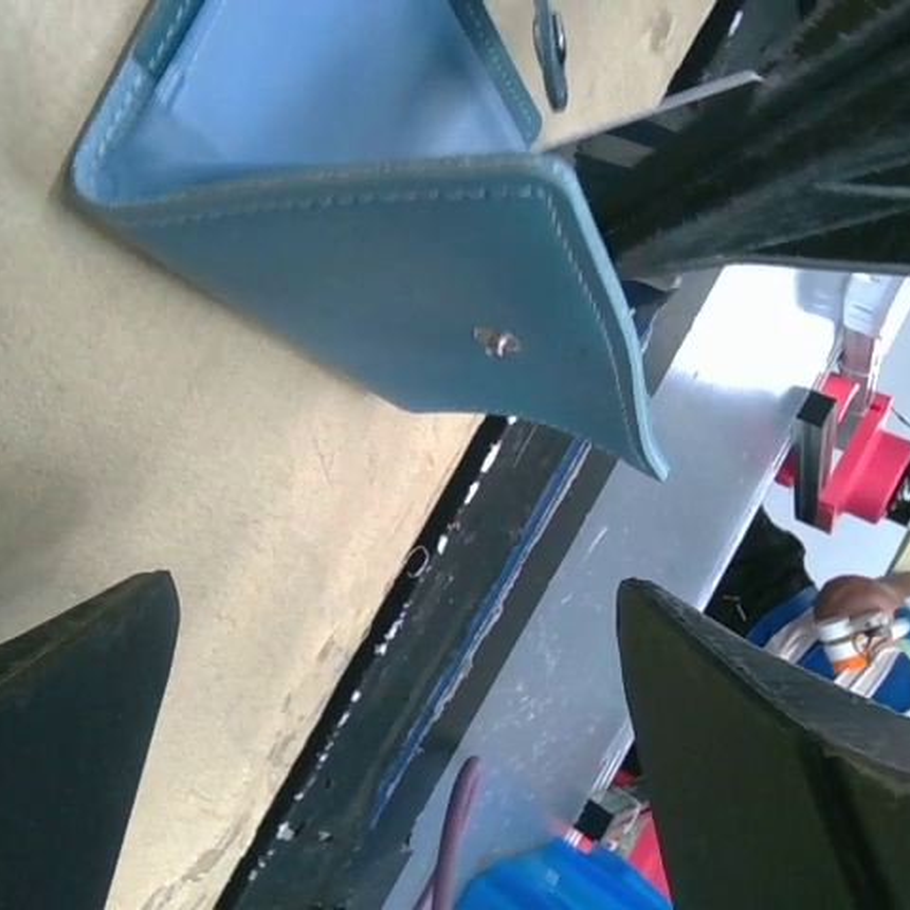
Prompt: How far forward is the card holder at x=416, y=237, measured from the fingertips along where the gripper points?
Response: 15 mm

